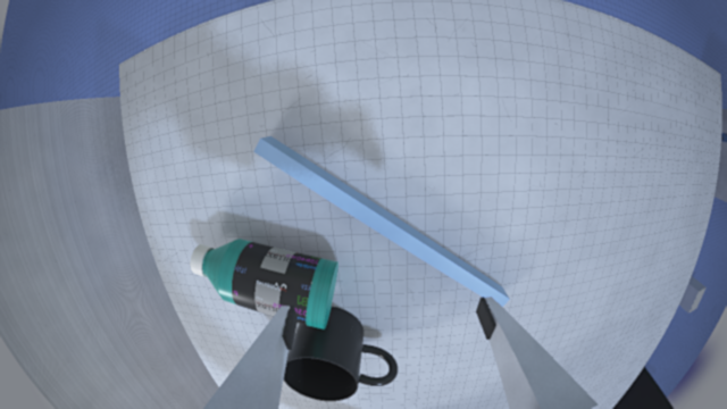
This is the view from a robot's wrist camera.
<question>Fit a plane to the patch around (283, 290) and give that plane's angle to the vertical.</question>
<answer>~61 deg</answer>
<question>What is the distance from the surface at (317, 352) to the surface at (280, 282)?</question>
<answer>~71 millimeters</answer>
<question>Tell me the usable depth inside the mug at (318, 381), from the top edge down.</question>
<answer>~67 millimeters</answer>
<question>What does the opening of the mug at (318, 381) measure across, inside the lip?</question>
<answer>~71 millimeters</answer>
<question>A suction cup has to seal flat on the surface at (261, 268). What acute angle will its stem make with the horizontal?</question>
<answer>~37 deg</answer>
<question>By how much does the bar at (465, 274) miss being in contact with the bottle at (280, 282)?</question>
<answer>~43 millimeters</answer>
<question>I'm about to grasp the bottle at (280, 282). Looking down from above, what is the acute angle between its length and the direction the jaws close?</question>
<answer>~12 deg</answer>
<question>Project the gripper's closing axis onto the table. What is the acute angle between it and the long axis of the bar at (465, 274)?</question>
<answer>~35 deg</answer>
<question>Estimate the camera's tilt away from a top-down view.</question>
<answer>~19 deg</answer>
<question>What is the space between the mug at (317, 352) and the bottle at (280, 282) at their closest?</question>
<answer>~8 millimeters</answer>
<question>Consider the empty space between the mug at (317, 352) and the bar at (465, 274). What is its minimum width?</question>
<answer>~102 millimeters</answer>
